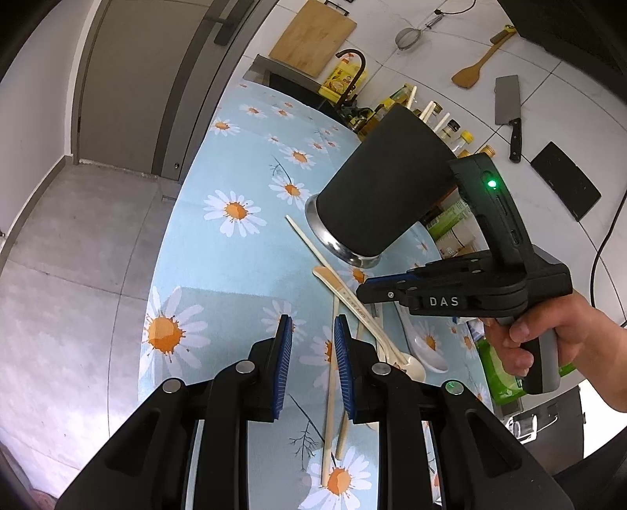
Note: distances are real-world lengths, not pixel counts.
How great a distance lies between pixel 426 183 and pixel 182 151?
138.5cm

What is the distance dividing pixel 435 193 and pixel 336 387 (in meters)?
0.198

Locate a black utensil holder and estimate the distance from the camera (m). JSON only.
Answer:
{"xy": [384, 196], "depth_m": 0.220}

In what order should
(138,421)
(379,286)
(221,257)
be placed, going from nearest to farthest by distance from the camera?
1. (138,421)
2. (221,257)
3. (379,286)

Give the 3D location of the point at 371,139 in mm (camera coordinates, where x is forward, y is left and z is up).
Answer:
(216, -56, 123)

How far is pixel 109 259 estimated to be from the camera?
32.79 inches

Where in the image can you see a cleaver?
(508,106)

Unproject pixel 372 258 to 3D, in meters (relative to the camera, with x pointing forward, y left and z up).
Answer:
(0.292, -0.071, 0.005)

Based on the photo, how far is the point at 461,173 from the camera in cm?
12.4

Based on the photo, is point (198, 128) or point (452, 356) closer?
point (452, 356)

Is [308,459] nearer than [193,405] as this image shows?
No

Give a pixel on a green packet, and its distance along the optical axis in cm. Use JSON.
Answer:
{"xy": [498, 373], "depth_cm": 30.0}

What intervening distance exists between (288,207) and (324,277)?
0.096 metres

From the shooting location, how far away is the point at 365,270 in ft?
0.924

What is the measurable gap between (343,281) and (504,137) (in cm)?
56.3

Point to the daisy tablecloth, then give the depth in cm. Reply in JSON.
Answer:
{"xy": [235, 275], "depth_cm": 18.1}

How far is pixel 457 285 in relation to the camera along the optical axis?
0.135 m

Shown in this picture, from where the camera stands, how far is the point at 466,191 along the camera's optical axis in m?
0.125

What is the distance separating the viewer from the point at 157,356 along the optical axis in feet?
0.374

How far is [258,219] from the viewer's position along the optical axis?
0.230 meters

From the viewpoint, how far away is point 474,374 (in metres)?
0.298
